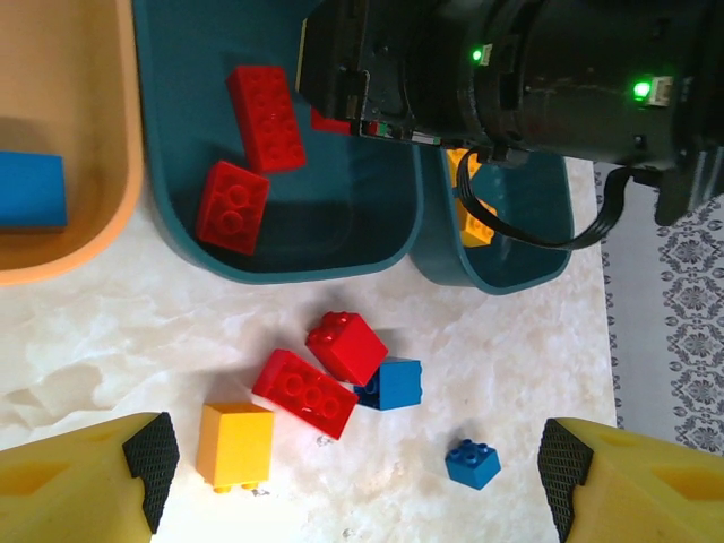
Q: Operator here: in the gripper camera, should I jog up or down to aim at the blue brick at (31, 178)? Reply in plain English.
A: To point right at the blue brick at (31, 178), the image-frame shift for the gripper is up.
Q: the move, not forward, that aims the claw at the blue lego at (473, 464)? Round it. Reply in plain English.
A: For a straight-on approach to the blue lego at (473, 464), shift the end effector 0.09 meters to the right and 0.22 meters down.
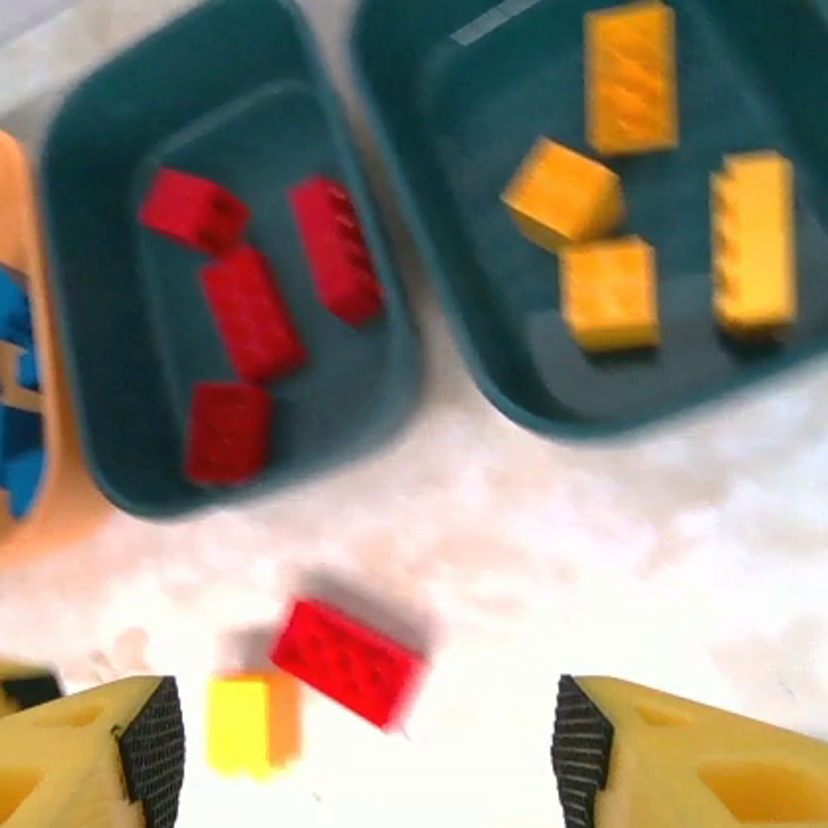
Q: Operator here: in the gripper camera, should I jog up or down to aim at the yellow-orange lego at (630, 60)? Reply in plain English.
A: To point right at the yellow-orange lego at (630, 60), the image-frame shift for the gripper is up.
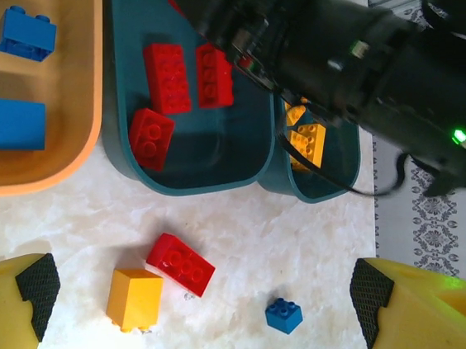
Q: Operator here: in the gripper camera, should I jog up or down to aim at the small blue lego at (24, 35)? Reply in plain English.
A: To point right at the small blue lego at (24, 35), the image-frame shift for the gripper is up.
